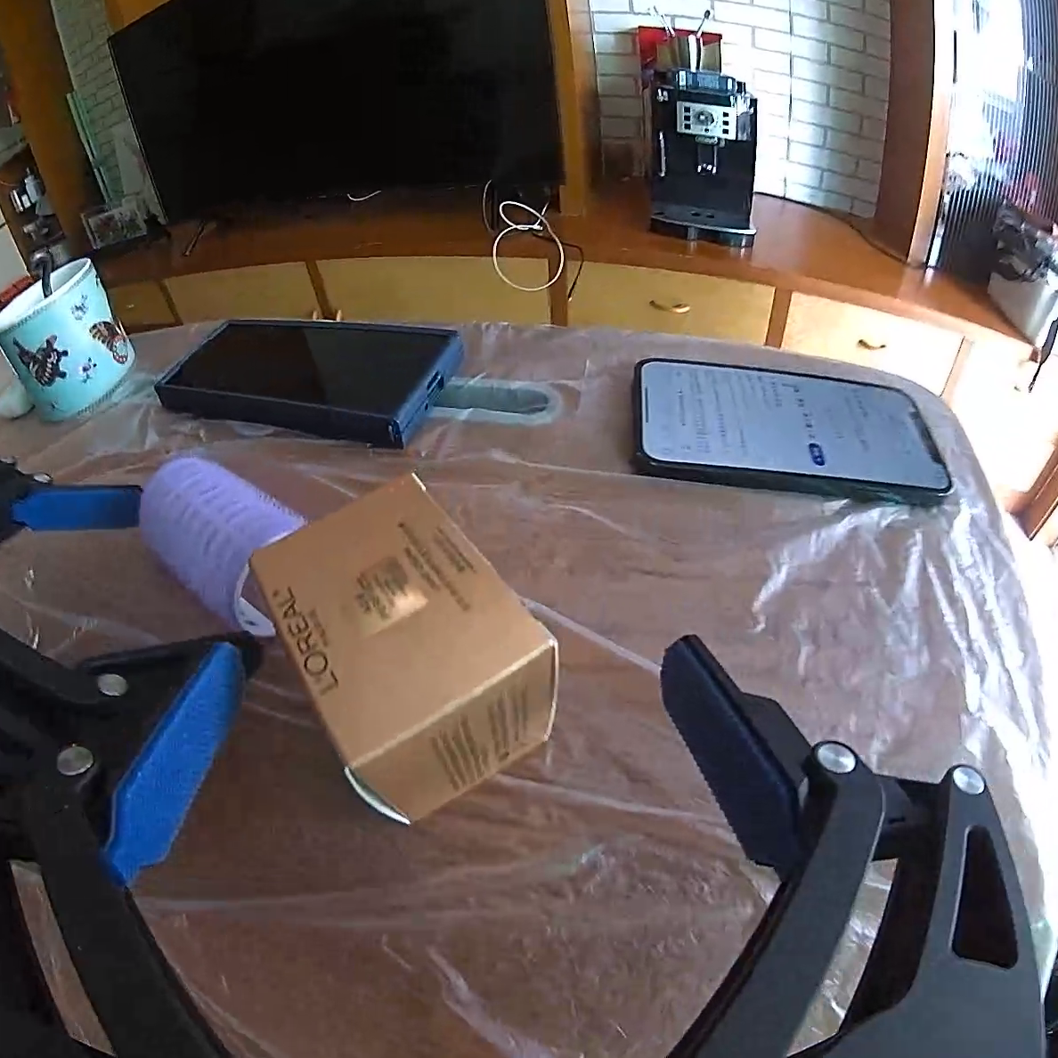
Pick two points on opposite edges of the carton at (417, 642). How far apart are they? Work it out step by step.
Real size ≈ 4.2 cm
Edge pixels: (312, 698), (511, 592)
Size in the image = √((511 − 312)² + (698 − 592)²) = 225 px
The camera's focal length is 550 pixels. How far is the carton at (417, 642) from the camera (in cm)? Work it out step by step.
Depth = focal length × real size ÷ size in the image = 550 × 4.2 ÷ 225 = 10.3 cm
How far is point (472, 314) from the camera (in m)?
1.149
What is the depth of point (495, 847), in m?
0.118
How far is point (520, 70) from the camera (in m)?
0.878
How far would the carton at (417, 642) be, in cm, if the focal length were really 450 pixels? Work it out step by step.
Depth = focal length × real size ÷ size in the image = 450 × 4.2 ÷ 225 = 8.4 cm
